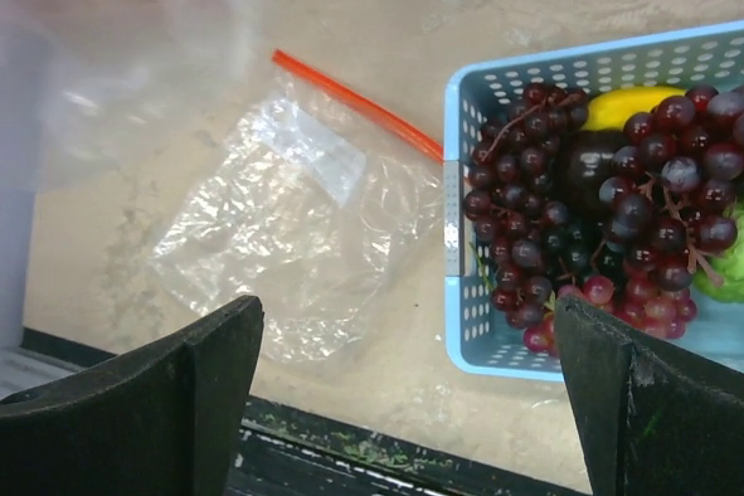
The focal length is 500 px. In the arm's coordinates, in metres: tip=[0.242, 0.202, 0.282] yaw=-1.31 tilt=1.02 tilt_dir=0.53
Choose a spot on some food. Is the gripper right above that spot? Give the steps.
Food: pixel (604, 198)
Where the gripper would land: (527, 297)
Offset right in the picture ≈ 0.051 m
Offset up in the picture ≈ 0.060 m
Picture right, in the arm's axes = (cos(yaw), sin(yaw)) = (cos(-1.31), sin(-1.31)) = (0.258, -0.966)
Picture up, in the arm's axes = (-sin(yaw), cos(yaw)) = (0.966, 0.258)
Move = offset right × picture right + offset up × picture up = 0.051 × (0.258, -0.966) + 0.060 × (0.966, 0.258) = (0.071, -0.034) m
Target = tip + move = (0.242, 0.202) + (0.071, -0.034) = (0.313, 0.168) m
Length of the move = √(0.071² + (-0.034)²) = 0.079 m
Lined up (within 0.02 m)? 0.079 ≥ 0.02, so no
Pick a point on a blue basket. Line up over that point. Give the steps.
Blue basket: pixel (456, 286)
Where the gripper would land: (527, 297)
Offset right in the picture ≈ -0.045 m
Offset up in the picture ≈ 0.008 m
Picture right, in the arm's axes = (cos(yaw), sin(yaw)) = (cos(-1.31), sin(-1.31)) = (0.258, -0.966)
Picture up, in the arm's axes = (-sin(yaw), cos(yaw)) = (0.966, 0.258)
Move = offset right × picture right + offset up × picture up = -0.045 × (0.258, -0.966) + 0.008 × (0.966, 0.258) = (-0.004, 0.046) m
Target = tip + move = (0.242, 0.202) + (-0.004, 0.046) = (0.238, 0.248) m
Length of the move = √((-0.004)² + 0.046²) = 0.046 m
Lined up already (within 0.02 m)? 0.046 ≥ 0.02, so no
